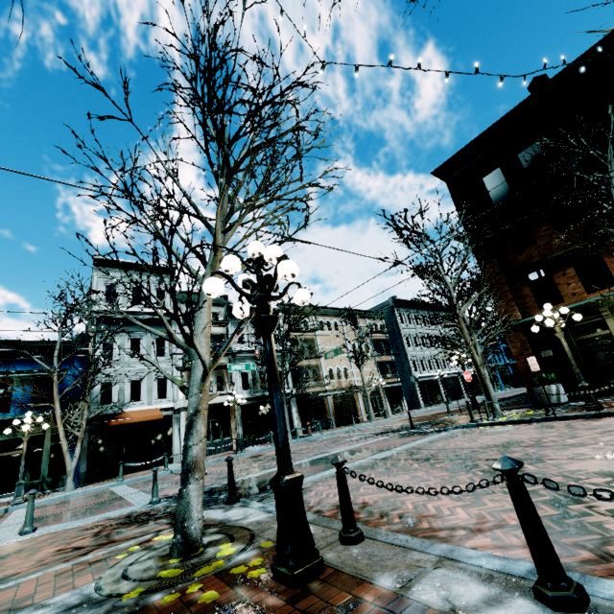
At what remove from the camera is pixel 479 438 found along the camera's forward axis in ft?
31.0

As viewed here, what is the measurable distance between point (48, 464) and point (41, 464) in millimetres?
370

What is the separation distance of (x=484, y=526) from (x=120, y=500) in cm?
1105

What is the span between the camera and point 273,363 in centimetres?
357

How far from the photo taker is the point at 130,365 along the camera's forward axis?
804 inches

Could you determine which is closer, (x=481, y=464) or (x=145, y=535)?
(x=145, y=535)

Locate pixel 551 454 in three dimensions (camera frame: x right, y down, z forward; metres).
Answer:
(4.92, 2.97, 6.19)

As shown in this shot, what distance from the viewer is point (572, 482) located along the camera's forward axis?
447 cm

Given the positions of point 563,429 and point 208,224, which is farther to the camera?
point 563,429

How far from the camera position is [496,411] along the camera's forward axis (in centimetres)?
1262

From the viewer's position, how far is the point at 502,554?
2949 millimetres

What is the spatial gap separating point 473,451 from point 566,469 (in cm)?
290

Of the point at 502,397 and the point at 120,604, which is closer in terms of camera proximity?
the point at 120,604

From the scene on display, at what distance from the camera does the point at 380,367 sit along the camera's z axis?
115ft

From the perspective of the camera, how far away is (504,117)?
1570cm

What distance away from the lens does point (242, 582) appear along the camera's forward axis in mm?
3055

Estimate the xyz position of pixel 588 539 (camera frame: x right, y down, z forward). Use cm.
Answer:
(269, 222, 293)

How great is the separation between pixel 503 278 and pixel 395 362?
24.1 m

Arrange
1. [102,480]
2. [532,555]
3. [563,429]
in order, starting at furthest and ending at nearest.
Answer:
[102,480] → [563,429] → [532,555]

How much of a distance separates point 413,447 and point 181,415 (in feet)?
53.4

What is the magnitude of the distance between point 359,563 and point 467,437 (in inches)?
341

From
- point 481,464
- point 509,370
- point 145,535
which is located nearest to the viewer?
point 145,535

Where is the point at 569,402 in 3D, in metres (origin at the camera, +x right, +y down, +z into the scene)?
(11.36, 4.13, 13.30)
